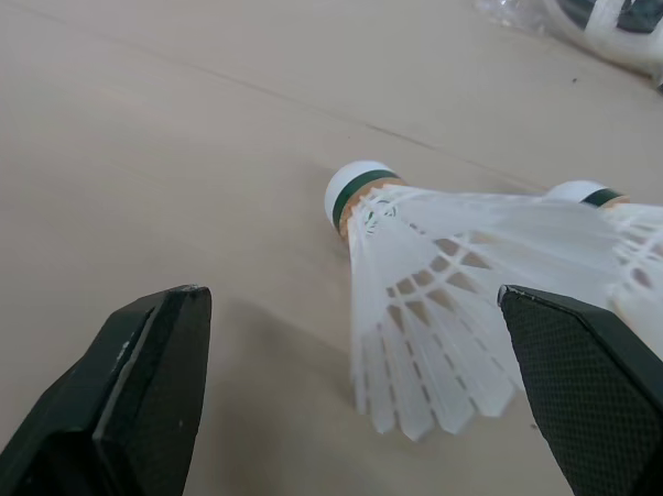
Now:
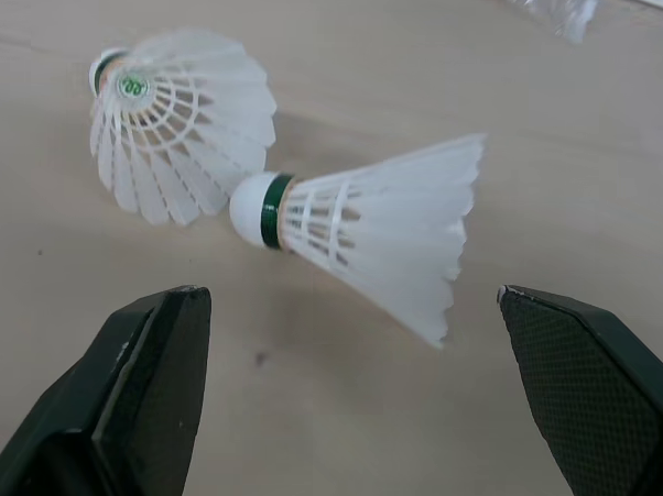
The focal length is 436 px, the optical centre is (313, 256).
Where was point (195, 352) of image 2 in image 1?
on the gripper
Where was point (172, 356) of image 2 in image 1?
on the gripper
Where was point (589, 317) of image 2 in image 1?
on the gripper
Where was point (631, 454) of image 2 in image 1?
on the gripper
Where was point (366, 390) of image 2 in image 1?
out of view
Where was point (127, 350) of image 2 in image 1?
on the gripper
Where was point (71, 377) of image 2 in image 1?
on the gripper
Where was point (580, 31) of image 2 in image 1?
out of view
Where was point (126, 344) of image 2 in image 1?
on the gripper
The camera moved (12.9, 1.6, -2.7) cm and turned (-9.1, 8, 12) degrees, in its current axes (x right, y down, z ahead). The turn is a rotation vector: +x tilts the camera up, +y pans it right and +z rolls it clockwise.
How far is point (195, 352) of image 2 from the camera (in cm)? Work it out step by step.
Match in image 1: it moves with the camera, so can't triangulate
Depth by eye ≈ 8.5 cm
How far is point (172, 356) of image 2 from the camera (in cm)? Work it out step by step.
Match in image 1: it moves with the camera, so can't triangulate
Depth by eye ≈ 7.1 cm
